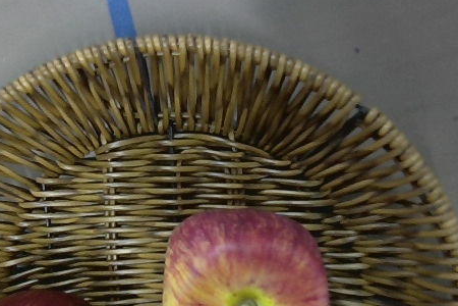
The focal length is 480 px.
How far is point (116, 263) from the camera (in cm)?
23.6
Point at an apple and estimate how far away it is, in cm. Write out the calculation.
Position in the image: (247, 300)
Endpoints: (163, 295), (328, 295)
Span in pixels = 328 - 163 = 165 px
True span ~ 5.9 cm
Distance from the camera = focal length * true span / span in pixels = 480 * 5.9 / 165 = 17.2 cm
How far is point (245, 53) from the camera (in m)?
0.181
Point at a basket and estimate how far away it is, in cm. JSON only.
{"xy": [61, 187], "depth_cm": 23.4}
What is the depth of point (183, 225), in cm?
18.4
